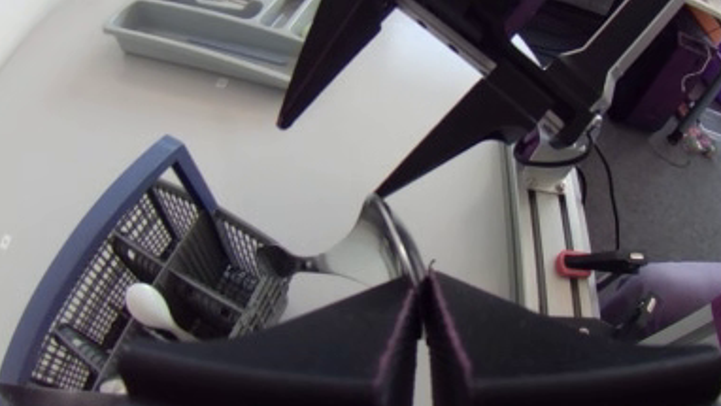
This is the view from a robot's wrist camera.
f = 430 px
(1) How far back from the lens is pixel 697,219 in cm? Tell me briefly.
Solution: 140.6 cm, roughly.
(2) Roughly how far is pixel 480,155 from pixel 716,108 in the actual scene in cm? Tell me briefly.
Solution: Best guess: 239.1 cm.
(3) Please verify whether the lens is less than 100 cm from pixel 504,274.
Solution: Yep.
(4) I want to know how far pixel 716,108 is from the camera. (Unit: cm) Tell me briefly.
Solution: 185.1 cm.
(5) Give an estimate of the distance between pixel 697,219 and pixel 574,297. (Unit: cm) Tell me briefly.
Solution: That's roughly 155.8 cm.
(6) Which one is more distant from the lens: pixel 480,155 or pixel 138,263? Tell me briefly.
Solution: Pixel 480,155 is more distant.
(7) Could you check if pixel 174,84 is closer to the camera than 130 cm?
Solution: Yep.
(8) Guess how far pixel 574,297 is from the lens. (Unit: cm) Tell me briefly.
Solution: I'd say 40.2 cm.
